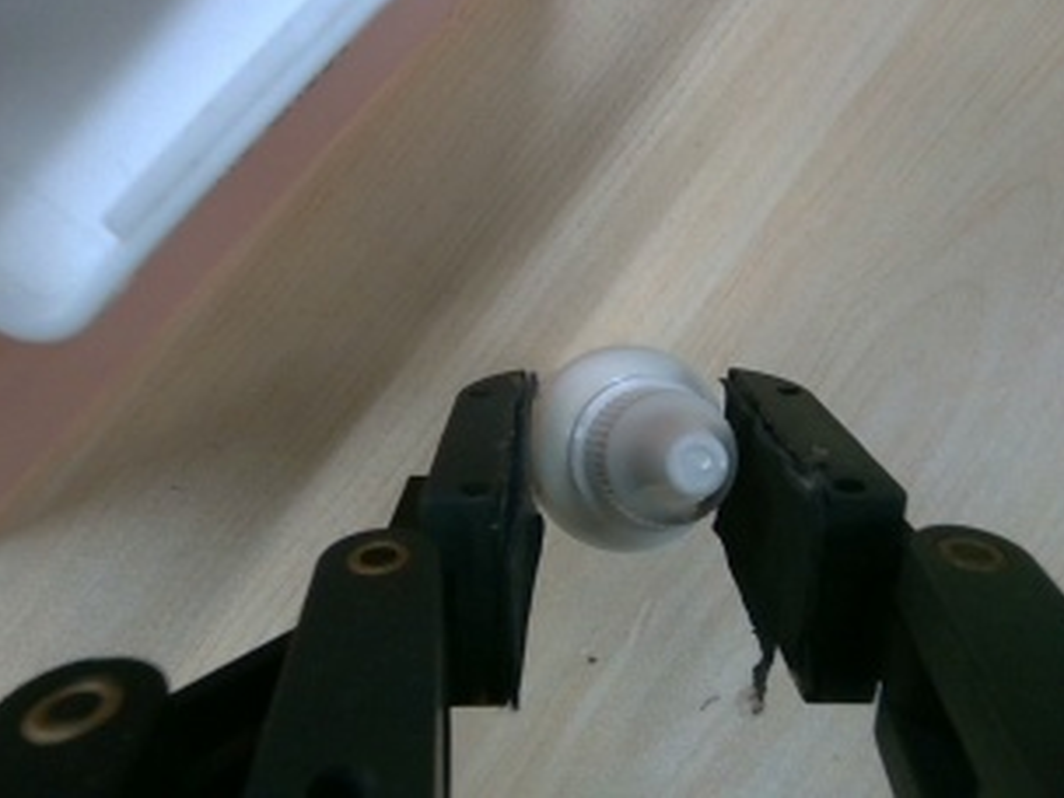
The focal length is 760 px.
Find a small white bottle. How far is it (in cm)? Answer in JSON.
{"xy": [631, 435], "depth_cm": 8.2}
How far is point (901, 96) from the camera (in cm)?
16.9
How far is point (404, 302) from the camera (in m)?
0.16
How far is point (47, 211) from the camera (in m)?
0.06
